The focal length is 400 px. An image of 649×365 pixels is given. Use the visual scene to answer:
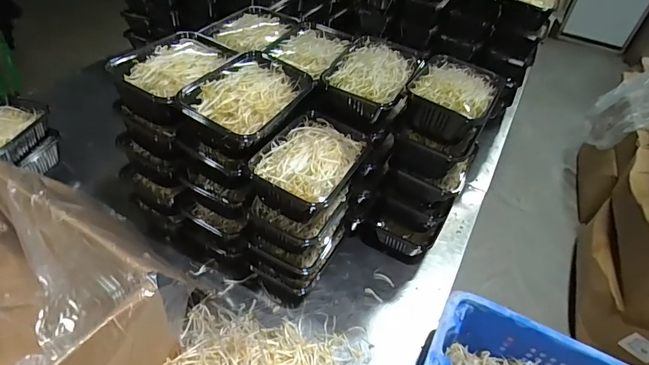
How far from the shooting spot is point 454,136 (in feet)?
1.887

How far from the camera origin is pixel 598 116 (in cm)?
193.2

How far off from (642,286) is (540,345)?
2.957 ft

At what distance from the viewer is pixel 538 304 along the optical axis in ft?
6.066

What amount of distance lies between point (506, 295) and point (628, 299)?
1.579 ft

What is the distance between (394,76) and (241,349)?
18.35 inches

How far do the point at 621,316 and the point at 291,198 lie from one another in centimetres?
138.4

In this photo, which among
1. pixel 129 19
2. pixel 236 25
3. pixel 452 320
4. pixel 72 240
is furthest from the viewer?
pixel 129 19

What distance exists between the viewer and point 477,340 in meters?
0.673

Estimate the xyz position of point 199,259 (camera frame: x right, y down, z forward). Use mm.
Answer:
(-231, 142, 745)

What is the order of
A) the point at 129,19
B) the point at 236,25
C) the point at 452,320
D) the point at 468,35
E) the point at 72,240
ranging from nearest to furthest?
the point at 72,240 → the point at 452,320 → the point at 236,25 → the point at 468,35 → the point at 129,19

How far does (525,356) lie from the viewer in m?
0.637

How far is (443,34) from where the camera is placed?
3.513 feet

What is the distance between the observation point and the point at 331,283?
2.346 ft

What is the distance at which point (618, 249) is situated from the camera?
4.673 feet

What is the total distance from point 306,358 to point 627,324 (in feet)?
4.218

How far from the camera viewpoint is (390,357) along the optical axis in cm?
62.8

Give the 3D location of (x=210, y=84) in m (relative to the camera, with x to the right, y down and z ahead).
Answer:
(-0.154, -0.132, 0.544)

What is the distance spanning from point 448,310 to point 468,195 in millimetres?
412

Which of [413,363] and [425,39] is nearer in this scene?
[413,363]

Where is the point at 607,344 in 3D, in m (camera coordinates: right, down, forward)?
(1.010, 0.579, 1.441)

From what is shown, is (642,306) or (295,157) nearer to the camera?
(295,157)

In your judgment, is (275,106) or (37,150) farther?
(37,150)
